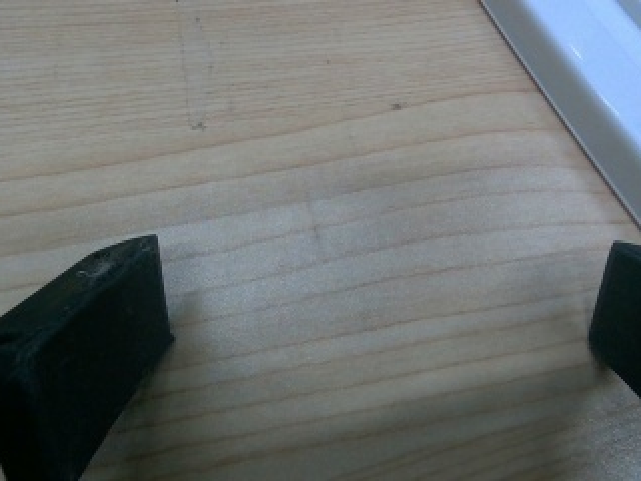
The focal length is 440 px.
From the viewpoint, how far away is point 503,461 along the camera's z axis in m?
0.085

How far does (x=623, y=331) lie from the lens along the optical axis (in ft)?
0.249

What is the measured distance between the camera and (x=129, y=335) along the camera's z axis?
72 mm

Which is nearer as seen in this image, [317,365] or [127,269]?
[127,269]

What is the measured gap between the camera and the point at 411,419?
0.089m

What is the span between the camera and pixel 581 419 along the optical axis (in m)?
0.087

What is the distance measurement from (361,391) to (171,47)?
0.377ft

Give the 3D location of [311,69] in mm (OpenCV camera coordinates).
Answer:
(-3, -51, 129)

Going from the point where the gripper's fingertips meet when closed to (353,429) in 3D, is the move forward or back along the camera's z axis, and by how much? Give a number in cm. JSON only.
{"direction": "back", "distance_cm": 2.5}

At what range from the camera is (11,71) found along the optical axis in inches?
5.24

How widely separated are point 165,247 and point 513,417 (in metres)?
0.087

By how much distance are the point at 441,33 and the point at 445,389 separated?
0.350ft

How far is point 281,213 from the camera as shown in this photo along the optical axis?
4.32 inches

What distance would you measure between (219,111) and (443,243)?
7.2 centimetres

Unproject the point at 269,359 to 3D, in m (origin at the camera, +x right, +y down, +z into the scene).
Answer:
(-0.011, 0.026, 0.095)

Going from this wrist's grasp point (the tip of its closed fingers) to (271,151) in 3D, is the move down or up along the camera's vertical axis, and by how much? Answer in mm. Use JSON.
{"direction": "up", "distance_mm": 31}

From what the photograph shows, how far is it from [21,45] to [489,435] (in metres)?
0.170

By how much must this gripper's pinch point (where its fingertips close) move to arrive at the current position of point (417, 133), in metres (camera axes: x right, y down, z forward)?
(0.012, -0.037, 0.005)

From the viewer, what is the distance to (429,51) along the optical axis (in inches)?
5.17

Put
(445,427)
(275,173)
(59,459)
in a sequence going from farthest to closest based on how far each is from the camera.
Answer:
(275,173) > (445,427) > (59,459)

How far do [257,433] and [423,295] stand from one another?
47 millimetres

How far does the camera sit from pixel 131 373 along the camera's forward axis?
0.074 m

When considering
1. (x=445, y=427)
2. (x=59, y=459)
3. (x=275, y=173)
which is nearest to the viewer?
(x=59, y=459)

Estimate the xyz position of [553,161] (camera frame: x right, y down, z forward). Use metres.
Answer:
(0.062, -0.021, 0.113)

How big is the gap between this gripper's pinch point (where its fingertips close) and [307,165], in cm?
3.3

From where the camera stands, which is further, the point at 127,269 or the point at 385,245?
the point at 385,245

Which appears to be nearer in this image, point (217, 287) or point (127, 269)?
point (127, 269)
